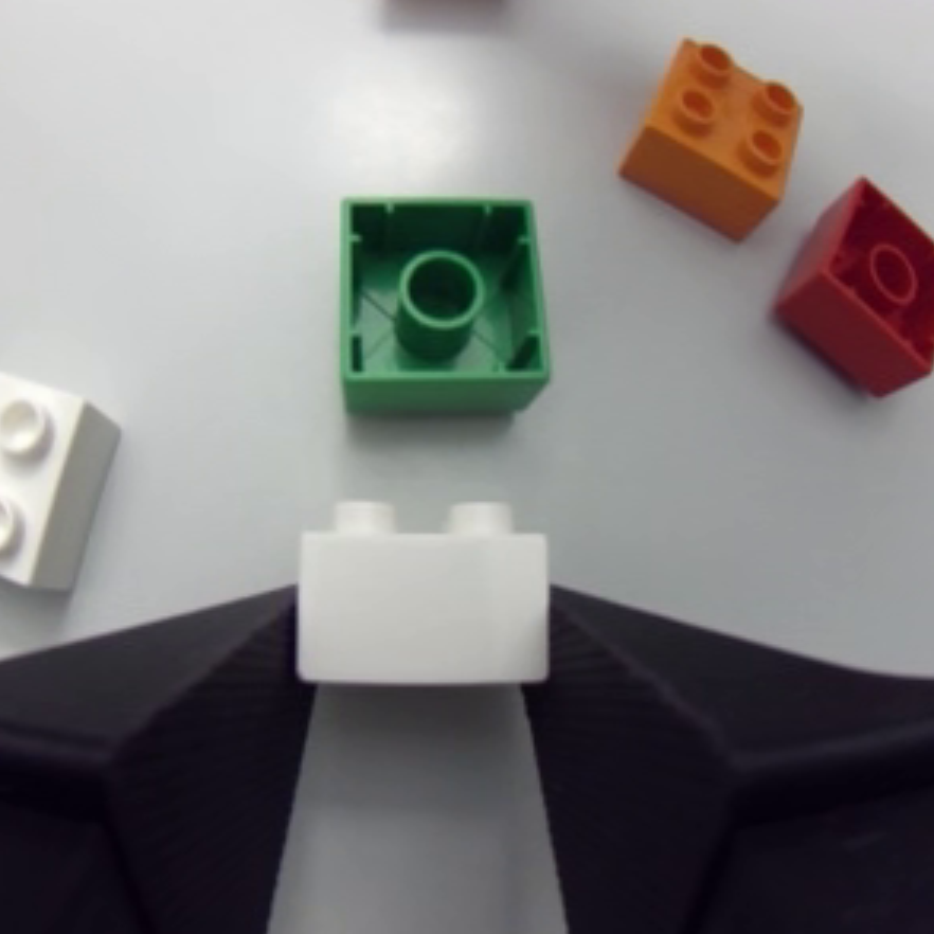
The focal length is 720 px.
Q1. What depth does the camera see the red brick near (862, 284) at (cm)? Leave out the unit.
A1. 12.4

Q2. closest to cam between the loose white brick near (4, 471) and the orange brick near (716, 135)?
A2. loose white brick

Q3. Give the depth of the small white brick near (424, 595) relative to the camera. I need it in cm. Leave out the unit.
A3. 9.0

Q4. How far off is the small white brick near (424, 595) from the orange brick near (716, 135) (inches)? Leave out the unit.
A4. 4.2

